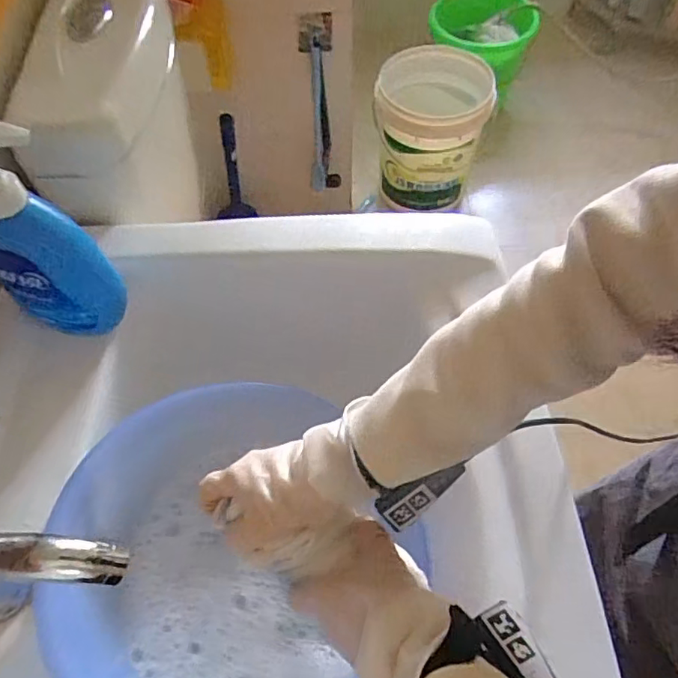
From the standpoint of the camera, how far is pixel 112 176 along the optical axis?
56.3 centimetres

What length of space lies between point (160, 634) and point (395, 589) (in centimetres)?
26.6

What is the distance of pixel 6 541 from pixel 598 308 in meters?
0.359

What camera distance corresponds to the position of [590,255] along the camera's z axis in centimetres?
28.1

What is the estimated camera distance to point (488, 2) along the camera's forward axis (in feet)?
5.489

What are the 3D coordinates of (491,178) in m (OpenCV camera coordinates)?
(0.517, -0.543, 1.876)

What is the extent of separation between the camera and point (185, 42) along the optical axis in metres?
1.084

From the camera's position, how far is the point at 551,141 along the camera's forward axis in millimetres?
1878

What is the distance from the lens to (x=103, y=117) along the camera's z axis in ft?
1.715

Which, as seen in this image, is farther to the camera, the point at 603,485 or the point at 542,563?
the point at 603,485

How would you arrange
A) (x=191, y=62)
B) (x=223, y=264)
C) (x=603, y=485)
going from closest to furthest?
(x=223, y=264) < (x=603, y=485) < (x=191, y=62)

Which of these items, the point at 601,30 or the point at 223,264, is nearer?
the point at 223,264

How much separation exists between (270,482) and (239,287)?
263 millimetres

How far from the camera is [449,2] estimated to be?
5.424 feet

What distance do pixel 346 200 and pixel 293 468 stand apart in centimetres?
143.7

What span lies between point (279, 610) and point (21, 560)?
263mm

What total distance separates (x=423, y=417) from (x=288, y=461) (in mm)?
119

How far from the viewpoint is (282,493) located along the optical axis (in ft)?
1.236

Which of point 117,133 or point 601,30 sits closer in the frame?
point 117,133

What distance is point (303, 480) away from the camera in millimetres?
372

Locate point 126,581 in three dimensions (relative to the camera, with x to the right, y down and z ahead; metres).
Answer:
(-0.199, 0.228, 0.502)

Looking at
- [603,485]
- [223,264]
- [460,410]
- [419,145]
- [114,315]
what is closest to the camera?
[460,410]

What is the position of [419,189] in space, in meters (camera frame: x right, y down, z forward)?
(0.241, -0.446, 1.643)
